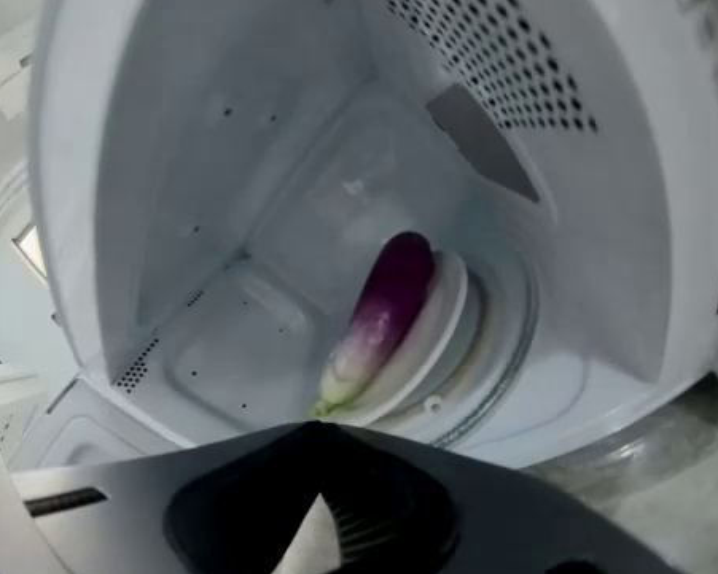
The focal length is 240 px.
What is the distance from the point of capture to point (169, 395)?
14.5 cm

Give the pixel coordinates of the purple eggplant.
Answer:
(384, 312)

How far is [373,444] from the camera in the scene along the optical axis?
0.258ft

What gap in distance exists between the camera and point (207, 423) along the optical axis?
0.155 meters

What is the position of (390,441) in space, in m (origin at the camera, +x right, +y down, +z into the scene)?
(0.014, 0.059, 0.082)

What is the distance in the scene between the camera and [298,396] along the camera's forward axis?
23.3 cm

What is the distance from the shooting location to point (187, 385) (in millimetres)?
162

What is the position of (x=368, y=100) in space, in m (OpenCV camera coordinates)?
(0.016, -0.212, 0.243)

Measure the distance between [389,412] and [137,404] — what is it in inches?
7.36

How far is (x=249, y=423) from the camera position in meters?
0.180

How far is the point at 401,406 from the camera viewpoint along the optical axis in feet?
0.442

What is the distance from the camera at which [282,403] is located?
217 millimetres

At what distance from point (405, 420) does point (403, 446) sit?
0.055m

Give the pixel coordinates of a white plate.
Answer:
(452, 325)
